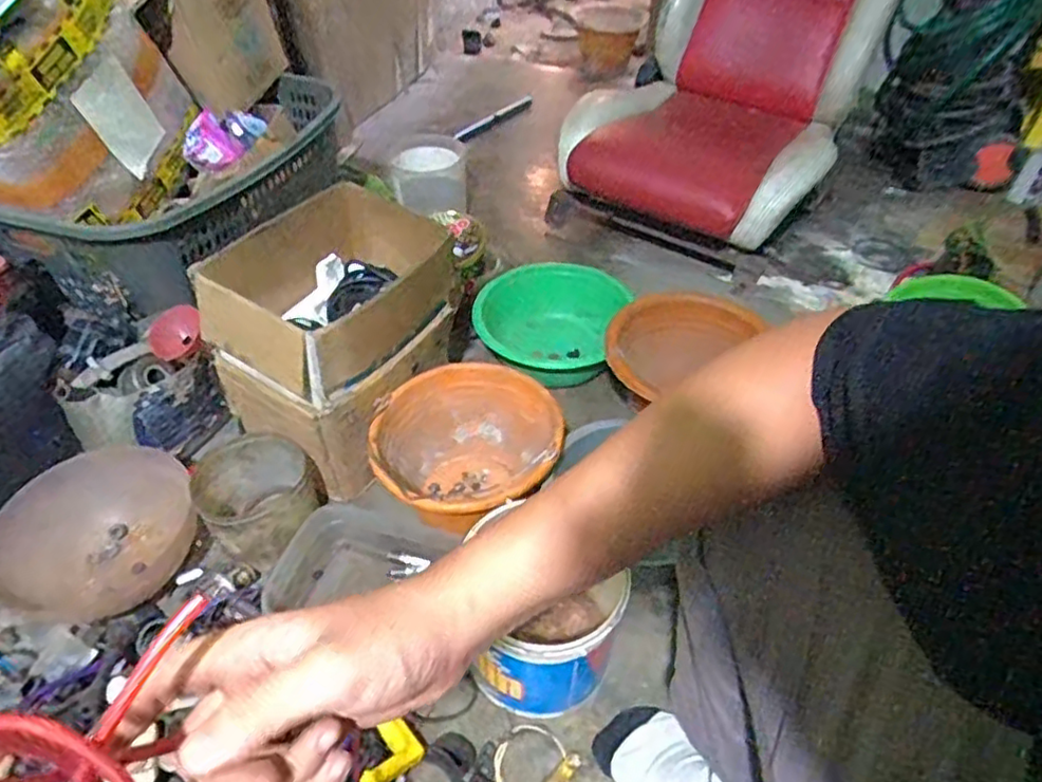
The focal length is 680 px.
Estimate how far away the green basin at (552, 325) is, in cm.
122.0
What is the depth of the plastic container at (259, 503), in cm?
94.6
